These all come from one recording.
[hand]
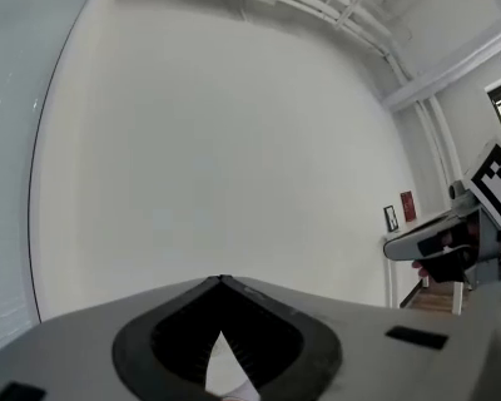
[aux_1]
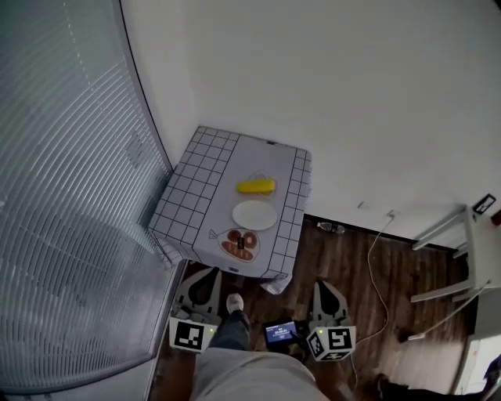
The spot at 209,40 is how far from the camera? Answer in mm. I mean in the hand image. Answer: About 954 mm.
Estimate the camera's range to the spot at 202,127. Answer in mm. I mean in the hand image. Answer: 841 mm, roughly.
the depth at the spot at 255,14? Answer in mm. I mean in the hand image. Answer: That's 1218 mm.
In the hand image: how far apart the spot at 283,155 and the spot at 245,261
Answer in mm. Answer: Somewhere around 588 mm.
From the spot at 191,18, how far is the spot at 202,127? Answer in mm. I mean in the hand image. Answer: 925 mm
